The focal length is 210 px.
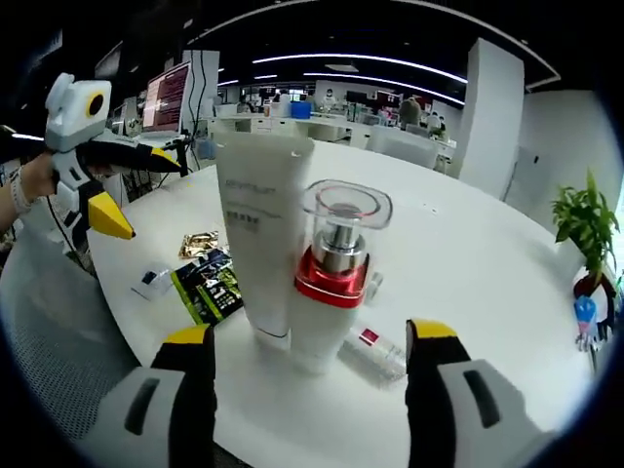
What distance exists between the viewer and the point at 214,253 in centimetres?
27.9

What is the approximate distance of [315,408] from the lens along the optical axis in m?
0.131

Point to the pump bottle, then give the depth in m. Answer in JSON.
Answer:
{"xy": [333, 278], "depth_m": 0.094}

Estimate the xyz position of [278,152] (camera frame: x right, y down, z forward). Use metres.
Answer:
(-0.014, -0.035, 0.084)

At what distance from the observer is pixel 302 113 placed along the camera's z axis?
2.501 meters

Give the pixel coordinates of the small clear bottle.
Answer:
[372, 351]

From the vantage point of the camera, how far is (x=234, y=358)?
0.539ft

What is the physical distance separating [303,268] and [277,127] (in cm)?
281.2

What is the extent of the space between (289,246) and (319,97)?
5731 mm

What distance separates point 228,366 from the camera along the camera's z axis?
156 millimetres

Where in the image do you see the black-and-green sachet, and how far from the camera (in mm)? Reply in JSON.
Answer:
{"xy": [207, 288], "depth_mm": 228}

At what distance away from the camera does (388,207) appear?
8.0 cm

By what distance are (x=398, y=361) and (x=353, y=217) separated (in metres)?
0.152

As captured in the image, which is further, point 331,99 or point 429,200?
point 331,99

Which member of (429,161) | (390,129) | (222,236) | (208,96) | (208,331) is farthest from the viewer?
(208,96)

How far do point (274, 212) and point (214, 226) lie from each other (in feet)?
0.943

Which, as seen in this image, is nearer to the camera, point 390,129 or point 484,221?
point 484,221

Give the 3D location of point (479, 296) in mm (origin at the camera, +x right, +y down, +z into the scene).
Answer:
(274, 103, 236)

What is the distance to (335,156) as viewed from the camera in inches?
31.42

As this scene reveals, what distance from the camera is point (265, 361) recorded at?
0.167 metres

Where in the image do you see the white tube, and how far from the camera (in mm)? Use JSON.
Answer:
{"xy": [263, 238], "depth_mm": 107}
